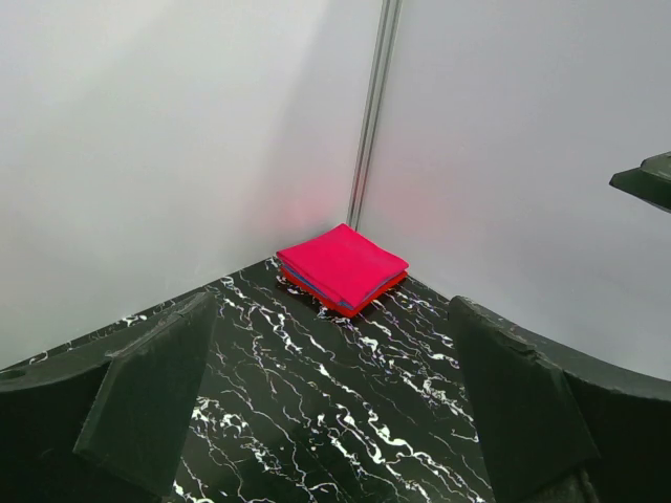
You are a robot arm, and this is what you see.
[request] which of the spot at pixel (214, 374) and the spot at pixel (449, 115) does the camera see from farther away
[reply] the spot at pixel (449, 115)
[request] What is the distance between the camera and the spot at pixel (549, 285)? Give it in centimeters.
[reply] about 87.1 cm
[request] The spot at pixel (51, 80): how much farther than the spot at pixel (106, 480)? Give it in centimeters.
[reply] about 45.5 cm
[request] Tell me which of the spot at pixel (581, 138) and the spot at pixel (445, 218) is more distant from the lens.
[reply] the spot at pixel (445, 218)
